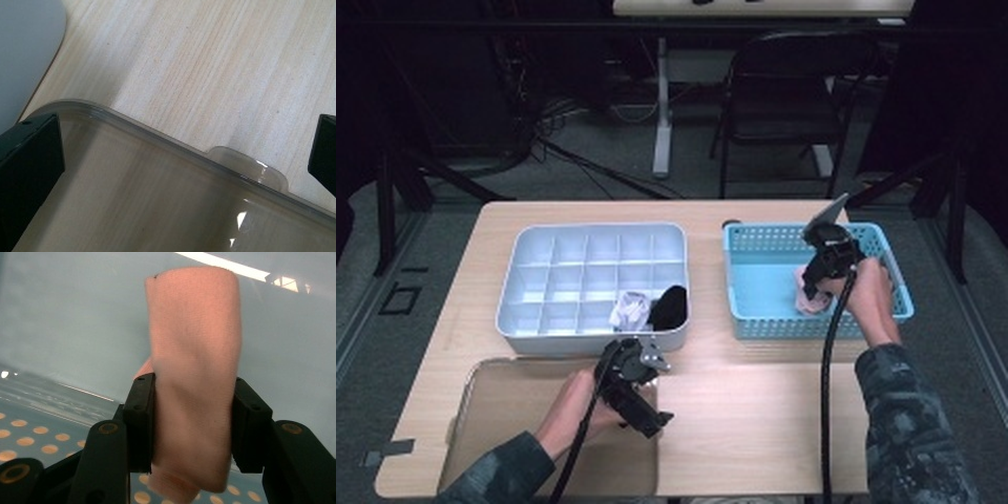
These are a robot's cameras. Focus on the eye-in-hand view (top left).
Query: How do point [139, 4] and point [125, 239] compare, which is closer to the camera?
Result: Point [125, 239]
Query: So how far away from us is point [71, 50] in this picture?
Result: Approx. 14.9 cm
Query: Give me the direct distance from point [129, 65] to point [139, 4].
Result: Approx. 4.0 cm
Query: Measure how far point [189, 57] and point [160, 244] are from each other.
Result: Approx. 10.2 cm
Query: From the camera, how far is point [129, 65]?
Result: Approx. 14.6 cm
Query: If you stretched a string from point [125, 239] straight to point [115, 79], how long would it be?
Result: Approx. 8.6 cm
